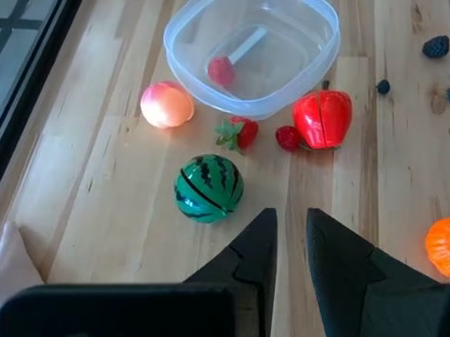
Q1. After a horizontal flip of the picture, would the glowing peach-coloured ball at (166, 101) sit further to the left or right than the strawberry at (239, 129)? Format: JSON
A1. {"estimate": "right"}

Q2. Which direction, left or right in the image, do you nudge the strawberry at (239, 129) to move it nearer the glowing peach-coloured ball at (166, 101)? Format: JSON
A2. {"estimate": "left"}

